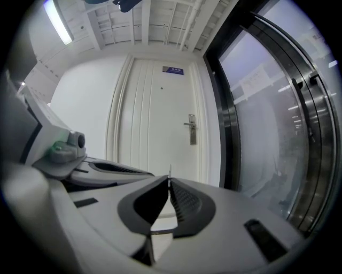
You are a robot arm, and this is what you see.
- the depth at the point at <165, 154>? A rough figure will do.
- 763 millimeters.
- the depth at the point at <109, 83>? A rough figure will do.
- 668 millimeters.
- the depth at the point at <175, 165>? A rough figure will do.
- 769 millimeters.
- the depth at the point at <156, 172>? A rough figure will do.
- 727 millimeters.
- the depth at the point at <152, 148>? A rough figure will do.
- 745 millimeters.
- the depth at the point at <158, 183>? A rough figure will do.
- 86 millimeters.
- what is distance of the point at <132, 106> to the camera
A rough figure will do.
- 749 millimeters.
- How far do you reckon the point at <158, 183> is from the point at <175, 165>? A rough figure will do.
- 725 millimeters.
